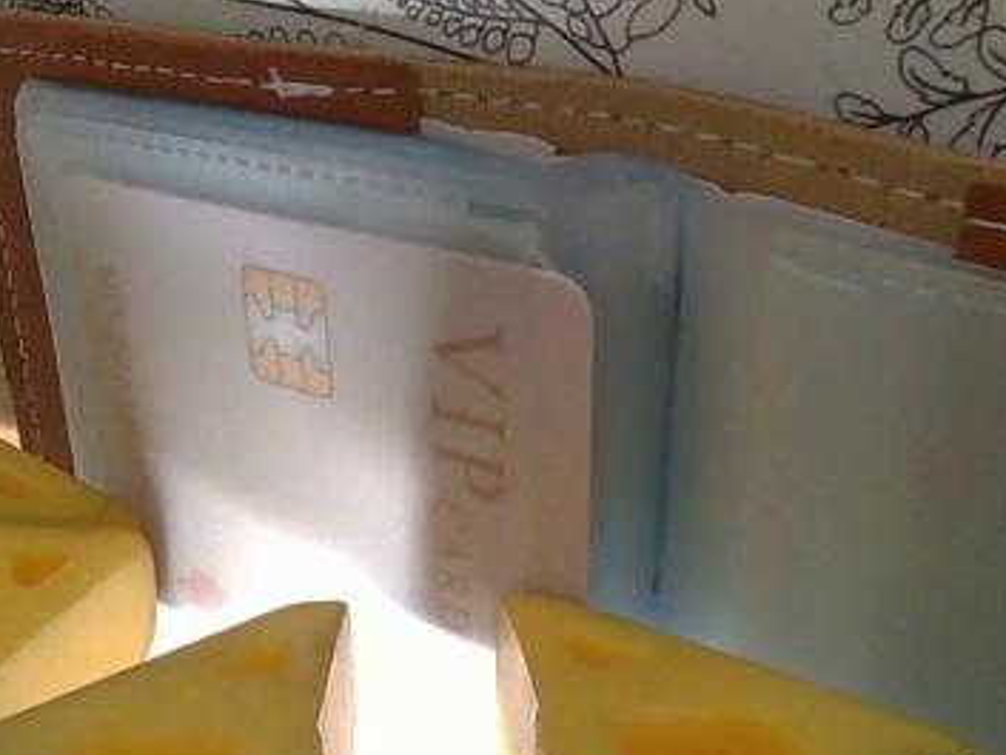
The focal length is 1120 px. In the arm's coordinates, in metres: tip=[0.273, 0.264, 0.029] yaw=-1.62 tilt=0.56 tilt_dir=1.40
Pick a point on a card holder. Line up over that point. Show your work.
Card holder: at (990, 445)
Spot straight below the gripper: (446, 625)
Error right in the picture ≈ 0.038 m
Error up in the picture ≈ 0.027 m
Picture right, in the arm's axes = (cos(yaw), sin(yaw)) = (cos(-1.62), sin(-1.62)) = (-0.049, -0.999)
Picture up, in the arm's axes = (-sin(yaw), cos(yaw)) = (0.999, -0.049)
Move = error right * picture right + error up * picture up = 0.038 * (-0.049, -0.999) + 0.027 * (0.999, -0.049) = (0.025, -0.039) m
Goal = tip + move = (0.273, 0.264) + (0.025, -0.039) = (0.298, 0.225) m
Length of the move = sqrt(0.025^2 + (-0.039)^2) = 0.046 m
Lined up to begin with (within 0.02 m)? 0.046 >= 0.02, so no
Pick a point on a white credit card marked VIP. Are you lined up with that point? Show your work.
White credit card marked VIP: at (357, 411)
Spot straight below the gripper: (446, 625)
Error right in the picture ≈ -0.009 m
Error up in the picture ≈ 0.019 m
Picture right, in the arm's axes = (cos(yaw), sin(yaw)) = (cos(-1.62), sin(-1.62)) = (-0.049, -0.999)
Picture up, in the arm's axes = (-sin(yaw), cos(yaw)) = (0.999, -0.049)
Move = error right * picture right + error up * picture up = -0.009 * (-0.049, -0.999) + 0.019 * (0.999, -0.049) = (0.019, 0.008) m
Goal = tip + move = (0.273, 0.264) + (0.019, 0.008) = (0.292, 0.272) m
Length of the move = sqrt(0.019^2 + 0.008^2) = 0.021 m
Lined up (within 0.02 m)? 0.021 >= 0.02, so no
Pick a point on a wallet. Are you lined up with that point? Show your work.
Wallet: at (933, 431)
Spot straight below the gripper: (446, 625)
Error right in the picture ≈ 0.034 m
Error up in the picture ≈ 0.027 m
Picture right, in the arm's axes = (cos(yaw), sin(yaw)) = (cos(-1.62), sin(-1.62)) = (-0.049, -0.999)
Picture up, in the arm's axes = (-sin(yaw), cos(yaw)) = (0.999, -0.049)
Move = error right * picture right + error up * picture up = 0.034 * (-0.049, -0.999) + 0.027 * (0.999, -0.049) = (0.025, -0.035) m
Goal = tip + move = (0.273, 0.264) + (0.025, -0.035) = (0.298, 0.229) m
Length of the move = sqrt(0.025^2 + (-0.035)^2) = 0.043 m
Lined up (within 0.02 m)? 0.043 >= 0.02, so no
